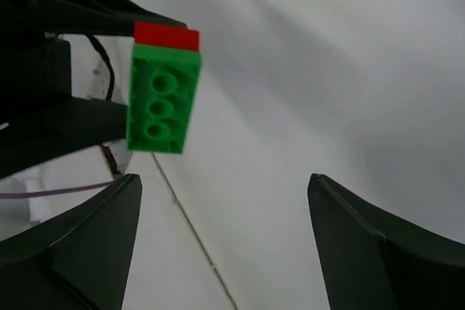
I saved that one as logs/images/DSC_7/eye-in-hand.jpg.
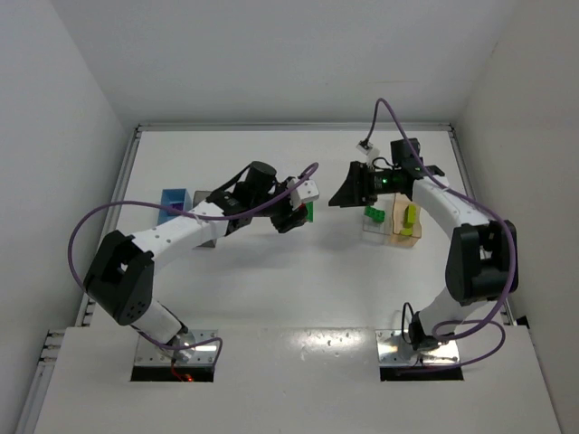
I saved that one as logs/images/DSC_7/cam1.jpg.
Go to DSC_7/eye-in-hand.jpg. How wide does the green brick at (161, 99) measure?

3 centimetres

